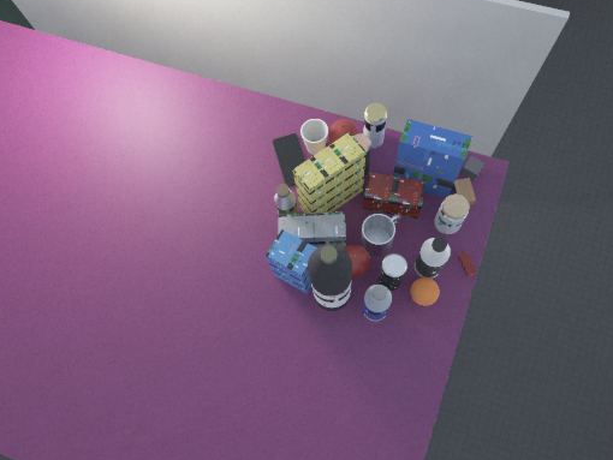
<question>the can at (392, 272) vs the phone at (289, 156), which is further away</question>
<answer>phone</answer>
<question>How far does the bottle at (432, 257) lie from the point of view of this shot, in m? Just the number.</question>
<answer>1.10</answer>
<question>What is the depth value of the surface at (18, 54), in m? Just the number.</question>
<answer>1.55</answer>
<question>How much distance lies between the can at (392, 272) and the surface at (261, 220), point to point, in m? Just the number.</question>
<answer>0.38</answer>
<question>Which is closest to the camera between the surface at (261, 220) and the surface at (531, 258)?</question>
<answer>surface at (261, 220)</answer>
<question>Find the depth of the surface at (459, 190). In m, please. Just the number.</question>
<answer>1.27</answer>
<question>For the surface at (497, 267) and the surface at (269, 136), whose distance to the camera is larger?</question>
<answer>surface at (497, 267)</answer>
